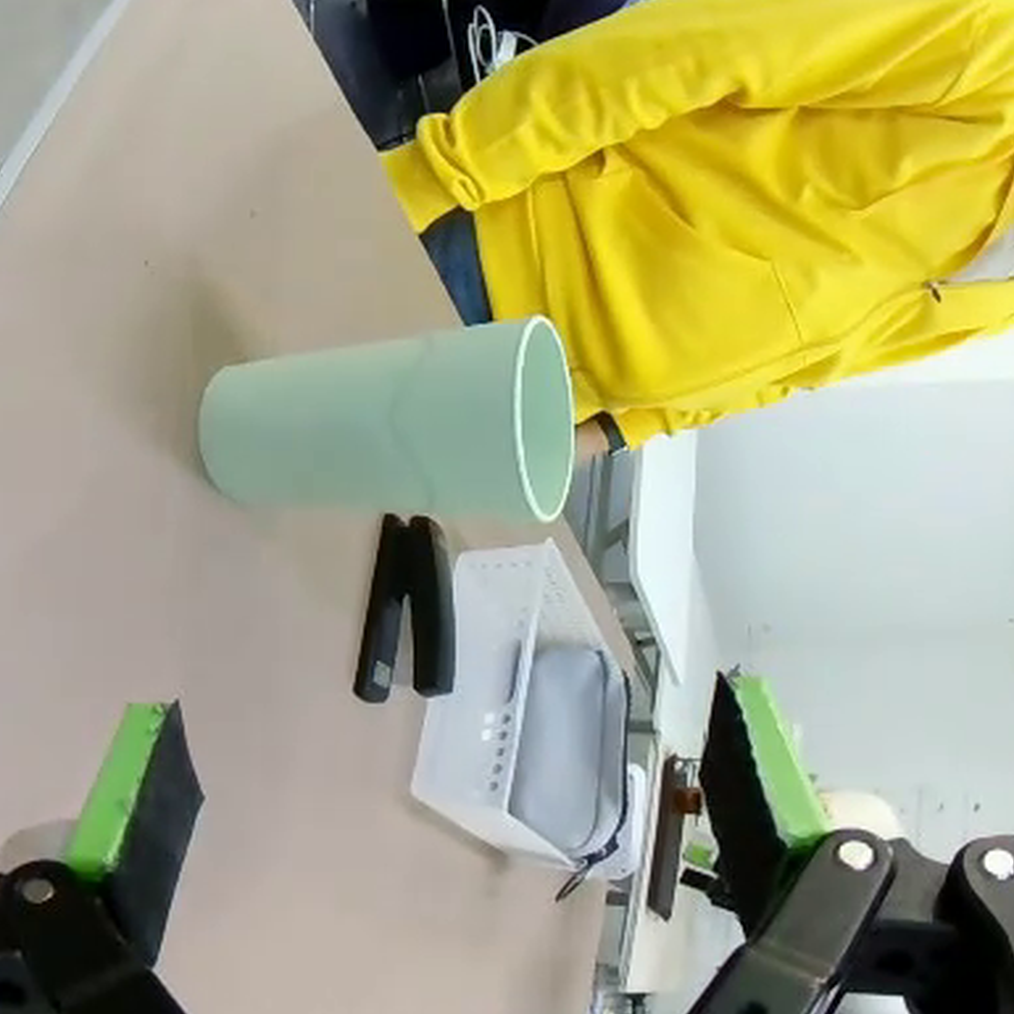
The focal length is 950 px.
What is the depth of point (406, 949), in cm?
62.9
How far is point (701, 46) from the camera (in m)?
0.722
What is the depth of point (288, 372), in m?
0.426
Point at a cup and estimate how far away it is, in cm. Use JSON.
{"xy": [391, 417], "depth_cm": 38.9}
